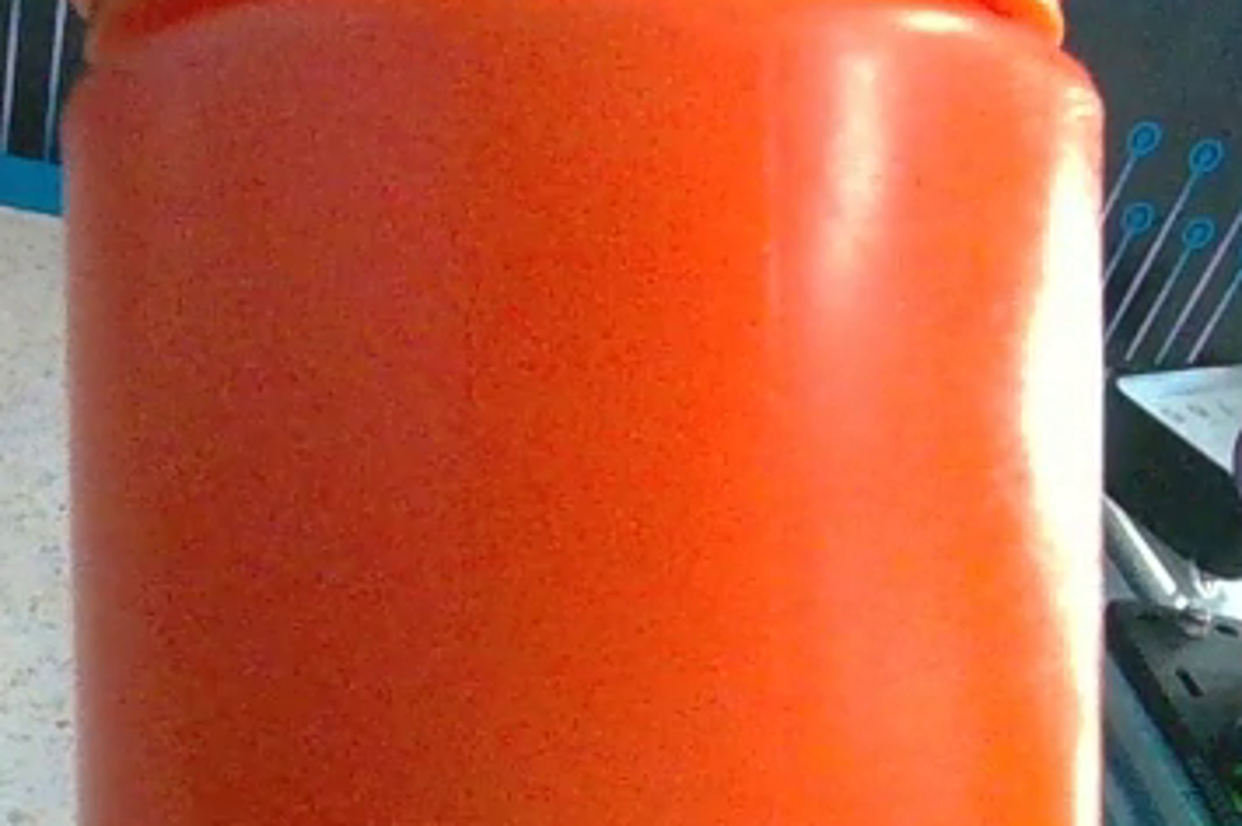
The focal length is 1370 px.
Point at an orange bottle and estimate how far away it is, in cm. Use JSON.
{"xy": [575, 551], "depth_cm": 4.8}
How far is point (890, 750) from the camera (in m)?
0.051
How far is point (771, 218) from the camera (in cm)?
4.8
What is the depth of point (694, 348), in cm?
4.8
